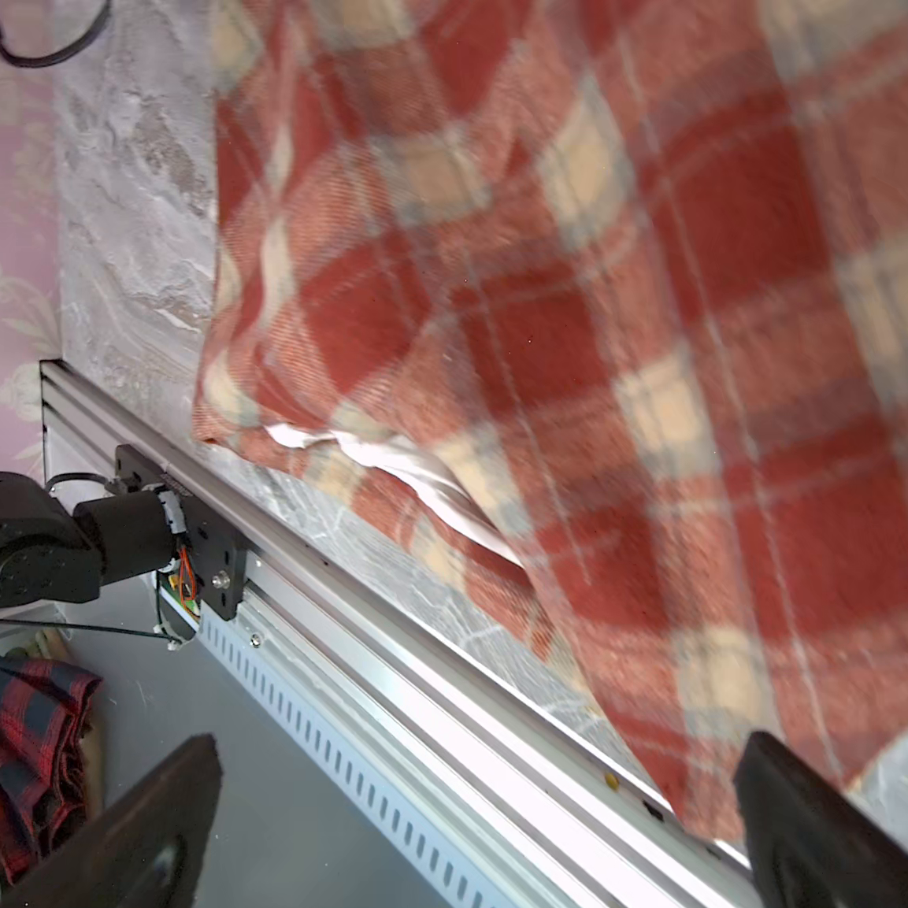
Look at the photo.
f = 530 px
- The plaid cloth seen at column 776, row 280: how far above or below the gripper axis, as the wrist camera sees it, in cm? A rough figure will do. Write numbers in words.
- Up by six centimetres
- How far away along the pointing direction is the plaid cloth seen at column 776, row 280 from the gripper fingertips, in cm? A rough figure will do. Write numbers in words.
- Ten centimetres
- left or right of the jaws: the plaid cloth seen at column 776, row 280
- Right
